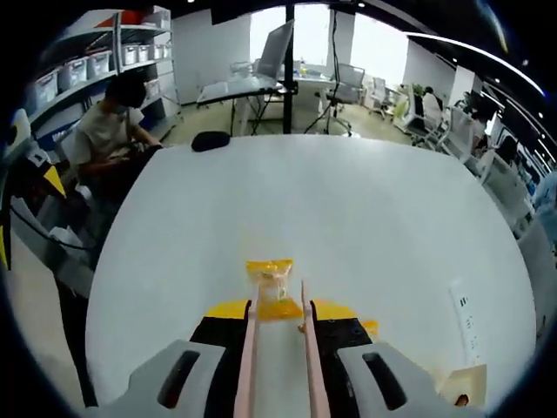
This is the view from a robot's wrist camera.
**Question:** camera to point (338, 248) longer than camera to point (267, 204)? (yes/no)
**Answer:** No.

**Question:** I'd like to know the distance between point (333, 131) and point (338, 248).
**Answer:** distance from point (333, 131) to point (338, 248) is roughly 237.4 centimeters

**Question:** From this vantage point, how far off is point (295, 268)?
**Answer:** In camera coordinates, point (295, 268) has a depth of 21.4 centimeters.

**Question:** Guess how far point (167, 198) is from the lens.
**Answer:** Looking through the camera, point (167, 198) is about 28.5 centimeters away.

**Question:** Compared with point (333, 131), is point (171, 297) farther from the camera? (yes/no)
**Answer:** No.

